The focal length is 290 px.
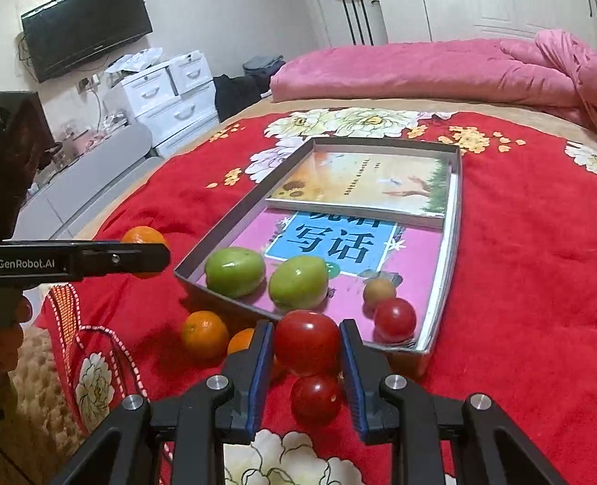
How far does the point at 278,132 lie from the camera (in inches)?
21.20

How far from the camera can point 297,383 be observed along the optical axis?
165mm

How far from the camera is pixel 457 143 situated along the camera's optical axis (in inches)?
14.25

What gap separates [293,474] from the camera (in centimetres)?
13.1

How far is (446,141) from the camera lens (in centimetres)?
37.2

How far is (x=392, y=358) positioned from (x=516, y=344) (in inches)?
3.77

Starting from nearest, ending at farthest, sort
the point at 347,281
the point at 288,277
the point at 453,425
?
the point at 453,425, the point at 288,277, the point at 347,281

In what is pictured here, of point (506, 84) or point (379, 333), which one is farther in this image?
point (506, 84)

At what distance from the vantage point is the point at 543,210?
0.218 meters

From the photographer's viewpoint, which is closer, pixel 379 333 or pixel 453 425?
pixel 453 425

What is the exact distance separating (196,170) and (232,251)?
1.099 ft

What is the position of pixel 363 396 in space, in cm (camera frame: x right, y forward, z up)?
(1.8, 7.2, -4.4)

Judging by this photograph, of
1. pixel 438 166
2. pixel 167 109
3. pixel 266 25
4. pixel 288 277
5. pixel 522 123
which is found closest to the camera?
pixel 288 277

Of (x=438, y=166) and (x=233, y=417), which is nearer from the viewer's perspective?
(x=233, y=417)

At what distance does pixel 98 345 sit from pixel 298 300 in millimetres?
251

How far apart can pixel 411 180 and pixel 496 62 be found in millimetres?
577

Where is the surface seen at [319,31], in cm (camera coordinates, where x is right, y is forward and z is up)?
(23.1, 277.7, 258.0)

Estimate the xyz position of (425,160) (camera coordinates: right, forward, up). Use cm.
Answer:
(16.8, 34.2, 11.0)

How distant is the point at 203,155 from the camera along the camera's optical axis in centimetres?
56.6

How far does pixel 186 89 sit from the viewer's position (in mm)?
1345

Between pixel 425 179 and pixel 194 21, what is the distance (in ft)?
7.397

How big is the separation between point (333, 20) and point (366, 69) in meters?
2.894

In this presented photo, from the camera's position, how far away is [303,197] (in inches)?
12.89
